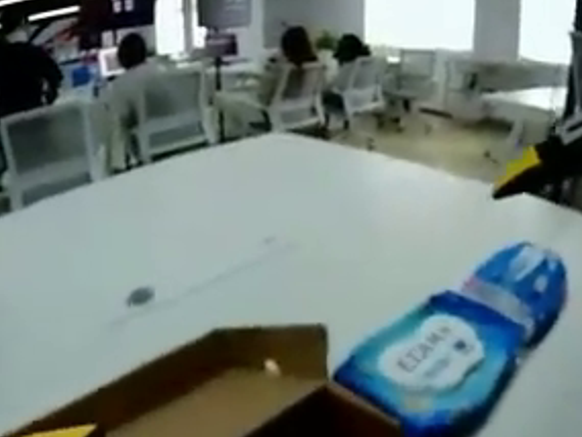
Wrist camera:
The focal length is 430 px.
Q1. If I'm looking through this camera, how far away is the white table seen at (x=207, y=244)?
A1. 66.8 centimeters

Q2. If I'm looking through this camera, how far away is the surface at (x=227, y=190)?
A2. 88.0 centimeters

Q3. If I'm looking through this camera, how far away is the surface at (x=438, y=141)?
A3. 380.6 centimeters

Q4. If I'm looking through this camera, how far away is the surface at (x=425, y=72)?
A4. 424.4 centimeters

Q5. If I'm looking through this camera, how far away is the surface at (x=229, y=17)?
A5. 338.5 centimeters

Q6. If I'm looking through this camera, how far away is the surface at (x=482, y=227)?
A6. 66.2 centimeters

